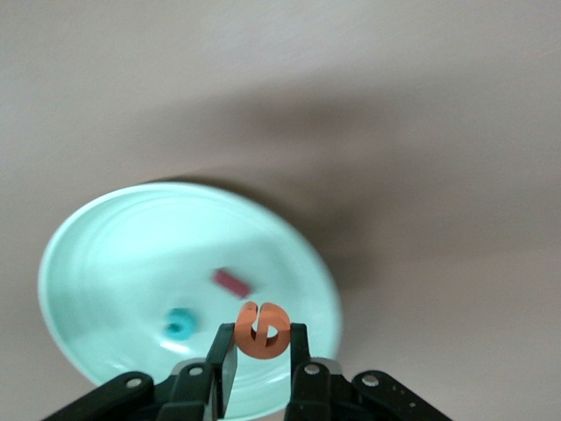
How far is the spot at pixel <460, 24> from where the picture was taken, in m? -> About 0.175 m
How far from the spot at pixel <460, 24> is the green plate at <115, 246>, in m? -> About 0.245 m
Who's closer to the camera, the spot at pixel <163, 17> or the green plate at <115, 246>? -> The spot at pixel <163, 17>
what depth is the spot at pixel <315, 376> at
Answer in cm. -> About 11.3 cm
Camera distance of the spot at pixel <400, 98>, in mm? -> About 191 mm
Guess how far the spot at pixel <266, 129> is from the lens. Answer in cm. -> About 20.1 cm
